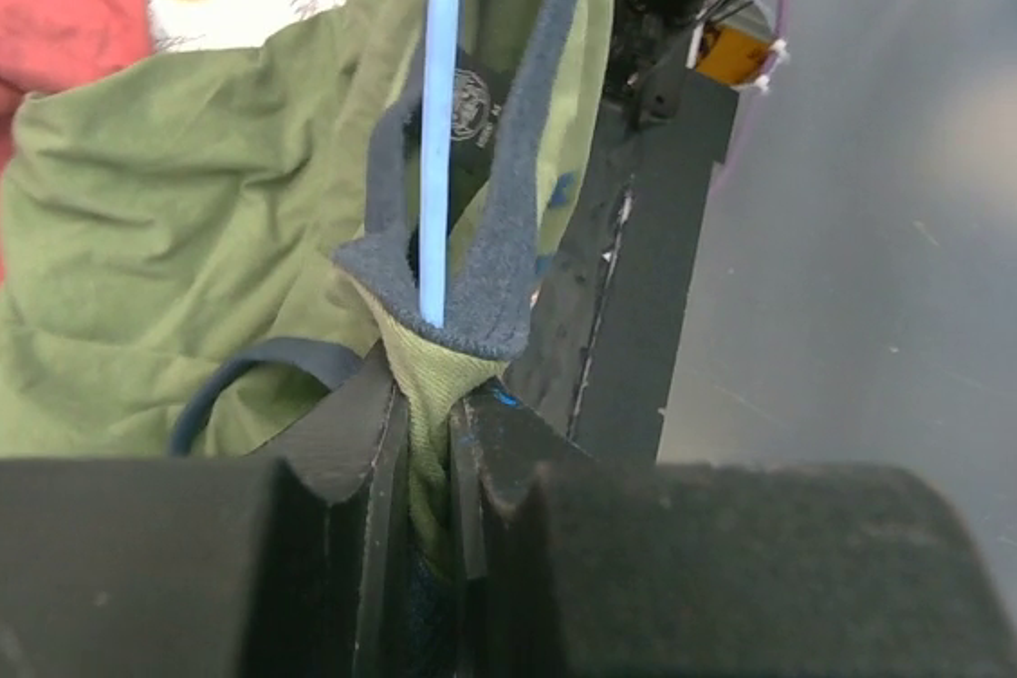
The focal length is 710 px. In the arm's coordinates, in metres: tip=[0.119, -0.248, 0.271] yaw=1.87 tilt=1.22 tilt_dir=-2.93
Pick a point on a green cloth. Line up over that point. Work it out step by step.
Green cloth: at (204, 204)
Where the gripper would land: (430, 337)
Gap right in the image: about -0.072 m
Gap up in the image: about 0.114 m
Image right, in the arm's axes = (cos(yaw), sin(yaw)) = (cos(1.87), sin(1.87)) = (-0.295, 0.956)
Image up, in the arm's axes = (-sin(yaw), cos(yaw)) = (-0.956, -0.295)
Move = gap right * image right + gap up * image up = -0.072 * (-0.295, 0.956) + 0.114 * (-0.956, -0.295) = (-0.088, -0.102) m
Goal = tip + move = (0.119, -0.248) + (-0.088, -0.102) = (0.031, -0.350) m
Distance to move = sqrt((-0.088)^2 + (-0.102)^2) = 0.135 m
Already lined up (within 0.02 m)? 0.135 >= 0.02, so no
